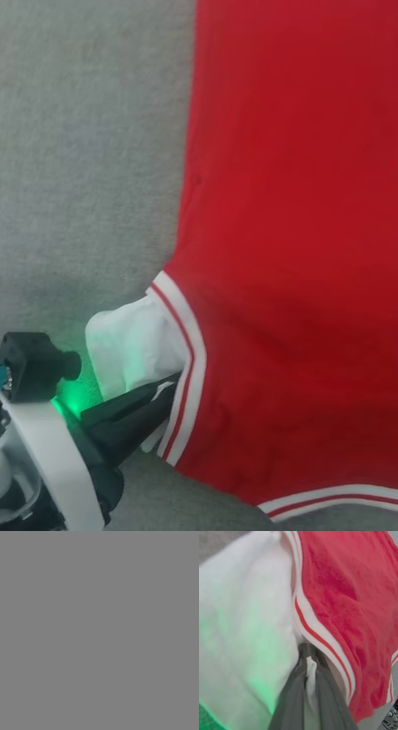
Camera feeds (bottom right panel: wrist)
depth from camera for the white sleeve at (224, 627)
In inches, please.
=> 2.7
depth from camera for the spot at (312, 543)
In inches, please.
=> 3.9
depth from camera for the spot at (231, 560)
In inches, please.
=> 2.8
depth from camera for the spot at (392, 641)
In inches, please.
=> 6.3
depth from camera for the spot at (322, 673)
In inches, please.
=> 2.8
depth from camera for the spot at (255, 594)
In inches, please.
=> 3.0
